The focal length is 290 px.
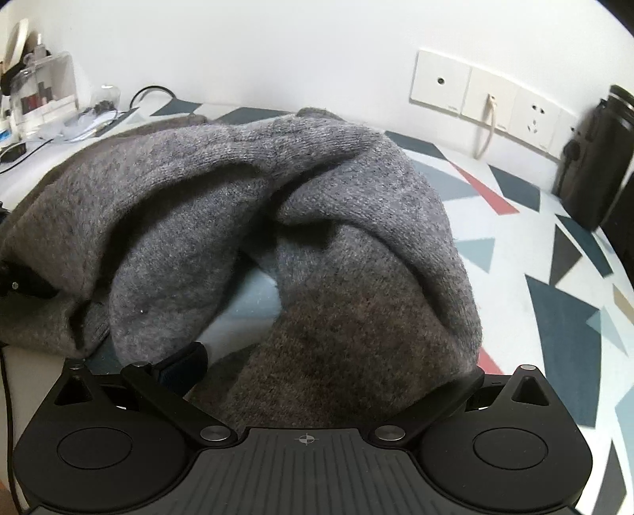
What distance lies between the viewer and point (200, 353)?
0.14 metres

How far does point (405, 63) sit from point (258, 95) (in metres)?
0.28

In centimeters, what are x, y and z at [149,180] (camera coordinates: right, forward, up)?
(-6.1, 10.2, 3.7)

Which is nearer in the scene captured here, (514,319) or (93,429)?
(93,429)

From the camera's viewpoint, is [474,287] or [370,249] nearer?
[370,249]

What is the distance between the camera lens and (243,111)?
47.9 centimetres

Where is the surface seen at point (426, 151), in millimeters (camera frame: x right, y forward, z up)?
(187, 398, 189)

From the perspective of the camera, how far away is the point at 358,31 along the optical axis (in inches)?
13.78

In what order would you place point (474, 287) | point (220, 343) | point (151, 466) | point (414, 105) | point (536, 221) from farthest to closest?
point (414, 105)
point (536, 221)
point (474, 287)
point (220, 343)
point (151, 466)

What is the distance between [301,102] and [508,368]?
508 mm

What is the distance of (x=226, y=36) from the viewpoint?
0.41 m

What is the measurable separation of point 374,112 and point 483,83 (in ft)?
0.65

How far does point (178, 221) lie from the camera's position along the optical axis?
0.12 metres

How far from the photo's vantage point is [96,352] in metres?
0.15

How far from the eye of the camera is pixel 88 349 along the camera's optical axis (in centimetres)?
14.4

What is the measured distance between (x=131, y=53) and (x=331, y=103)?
519mm

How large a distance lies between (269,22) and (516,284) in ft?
1.77

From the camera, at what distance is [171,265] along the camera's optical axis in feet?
0.41

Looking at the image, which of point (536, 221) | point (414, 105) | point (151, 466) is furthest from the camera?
point (414, 105)

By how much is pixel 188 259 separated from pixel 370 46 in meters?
0.46

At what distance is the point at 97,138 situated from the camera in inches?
16.91

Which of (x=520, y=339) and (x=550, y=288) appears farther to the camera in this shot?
(x=550, y=288)

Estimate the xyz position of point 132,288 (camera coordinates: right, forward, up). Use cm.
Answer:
(-8.3, 12.6, -0.6)
